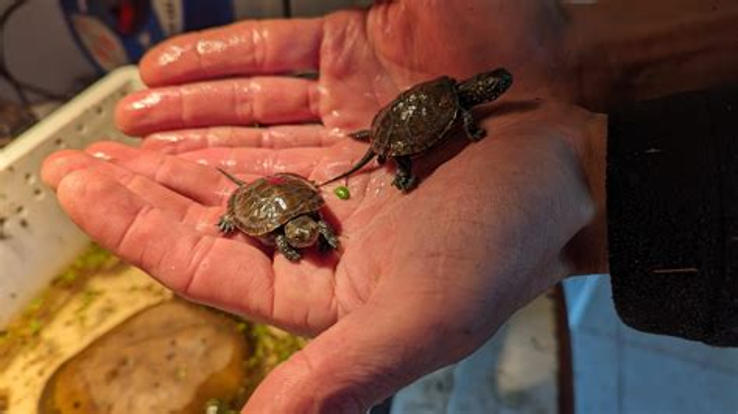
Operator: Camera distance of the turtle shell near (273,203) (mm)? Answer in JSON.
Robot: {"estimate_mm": 305}
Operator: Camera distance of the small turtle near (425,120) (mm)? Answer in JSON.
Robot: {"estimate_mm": 310}
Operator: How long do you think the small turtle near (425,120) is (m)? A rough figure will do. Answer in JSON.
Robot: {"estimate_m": 0.07}
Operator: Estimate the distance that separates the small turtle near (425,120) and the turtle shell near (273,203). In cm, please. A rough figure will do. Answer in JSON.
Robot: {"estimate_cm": 5}
